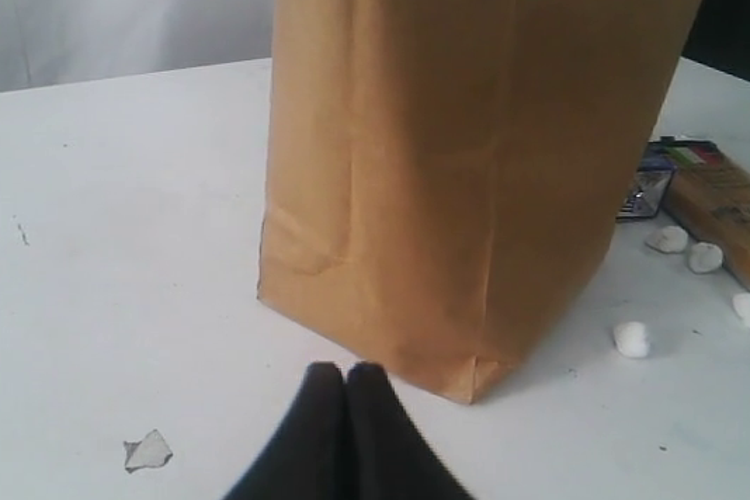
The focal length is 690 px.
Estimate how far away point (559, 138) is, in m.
0.320
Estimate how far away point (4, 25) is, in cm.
71.4
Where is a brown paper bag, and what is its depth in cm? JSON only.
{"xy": [474, 70], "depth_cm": 28.2}
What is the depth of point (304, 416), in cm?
9.6
